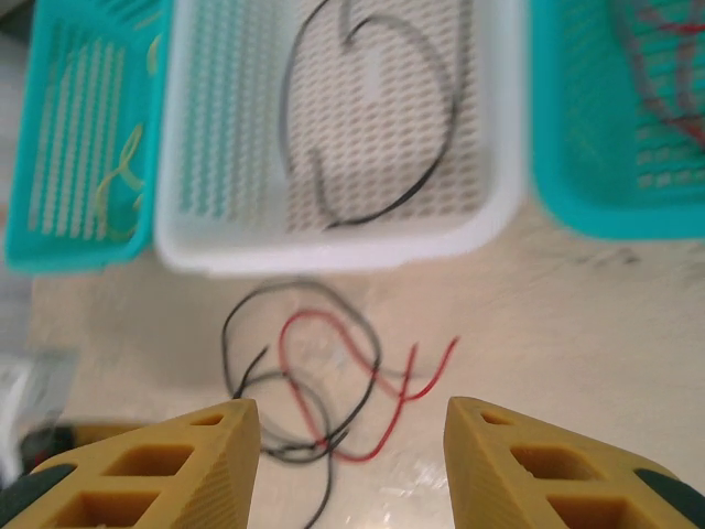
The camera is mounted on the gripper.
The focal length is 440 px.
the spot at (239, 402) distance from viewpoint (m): 0.09
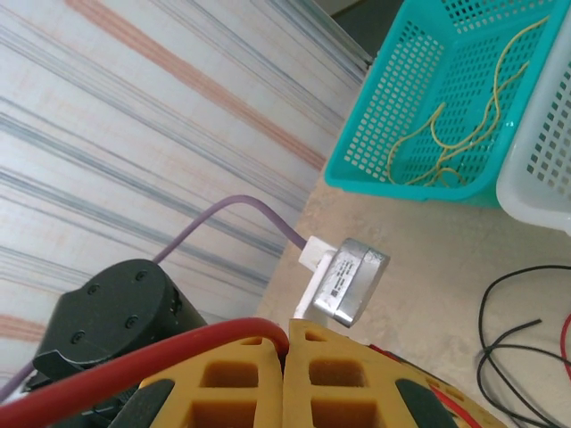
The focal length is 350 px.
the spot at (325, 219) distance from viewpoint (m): 0.66
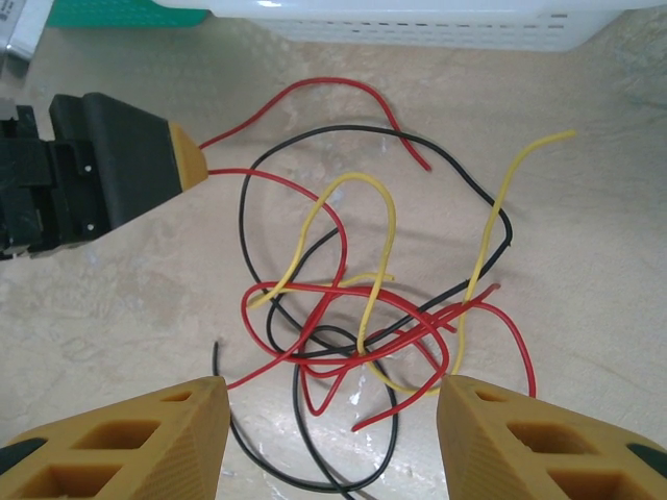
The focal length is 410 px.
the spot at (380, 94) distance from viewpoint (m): 0.27
